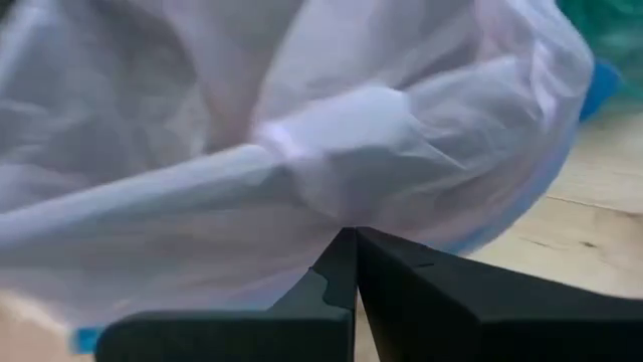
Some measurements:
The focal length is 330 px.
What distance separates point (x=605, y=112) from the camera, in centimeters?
34.8 centimeters, roughly.
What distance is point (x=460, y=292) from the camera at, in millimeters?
Point (x=460, y=292) sits about 51 millimeters away.
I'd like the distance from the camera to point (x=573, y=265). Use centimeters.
It's 27.3 centimeters away.
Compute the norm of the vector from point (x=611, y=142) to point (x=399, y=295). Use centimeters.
I'd say 39.0 centimeters.
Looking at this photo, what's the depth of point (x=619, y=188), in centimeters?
Looks like 30.2 centimeters.
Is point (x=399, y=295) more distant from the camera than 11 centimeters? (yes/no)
No.
